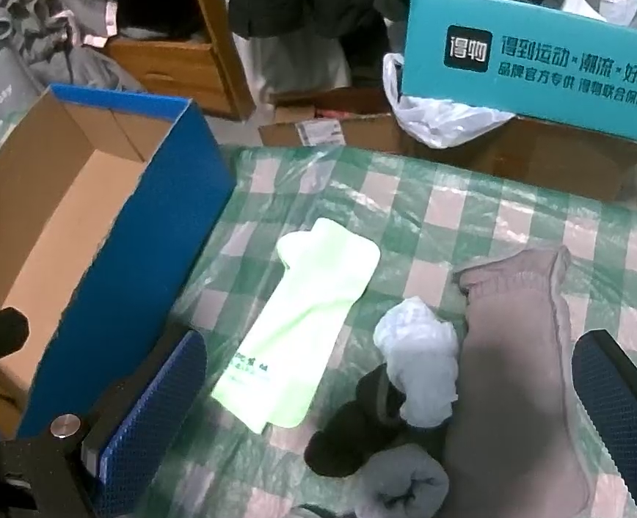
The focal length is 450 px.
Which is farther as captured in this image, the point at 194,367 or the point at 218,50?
the point at 218,50

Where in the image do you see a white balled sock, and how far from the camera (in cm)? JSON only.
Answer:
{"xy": [420, 364], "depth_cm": 26.7}

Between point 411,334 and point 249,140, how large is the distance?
2.619 feet

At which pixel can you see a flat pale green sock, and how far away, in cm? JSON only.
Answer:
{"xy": [303, 327], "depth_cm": 33.7}

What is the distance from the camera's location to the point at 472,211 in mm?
361

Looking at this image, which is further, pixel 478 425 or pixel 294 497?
pixel 294 497

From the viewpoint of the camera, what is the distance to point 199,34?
1045mm

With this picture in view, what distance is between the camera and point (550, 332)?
0.266m

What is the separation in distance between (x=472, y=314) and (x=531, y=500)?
0.132 meters

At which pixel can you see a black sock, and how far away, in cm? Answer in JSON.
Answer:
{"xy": [354, 430], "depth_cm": 27.8}

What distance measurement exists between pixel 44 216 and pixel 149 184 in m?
0.240

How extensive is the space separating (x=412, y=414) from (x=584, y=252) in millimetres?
201

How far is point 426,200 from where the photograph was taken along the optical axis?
0.373 m

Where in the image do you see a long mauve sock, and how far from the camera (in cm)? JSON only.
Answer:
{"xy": [516, 393], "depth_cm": 25.1}

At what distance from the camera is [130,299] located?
323mm

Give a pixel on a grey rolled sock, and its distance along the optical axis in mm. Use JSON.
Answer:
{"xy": [398, 489], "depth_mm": 245}

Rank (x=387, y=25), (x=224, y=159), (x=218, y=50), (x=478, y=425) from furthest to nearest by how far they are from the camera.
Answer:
(x=218, y=50)
(x=387, y=25)
(x=224, y=159)
(x=478, y=425)

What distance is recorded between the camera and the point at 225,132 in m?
1.009

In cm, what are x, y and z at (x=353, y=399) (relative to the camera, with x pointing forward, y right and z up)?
(31.6, 2.3, -10.2)

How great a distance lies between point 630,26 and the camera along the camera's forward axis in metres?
0.373

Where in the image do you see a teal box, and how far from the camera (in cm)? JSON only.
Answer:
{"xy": [545, 70], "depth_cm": 41.9}

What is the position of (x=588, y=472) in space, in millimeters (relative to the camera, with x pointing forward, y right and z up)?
(258, 185, -162)

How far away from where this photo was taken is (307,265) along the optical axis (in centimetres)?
34.4
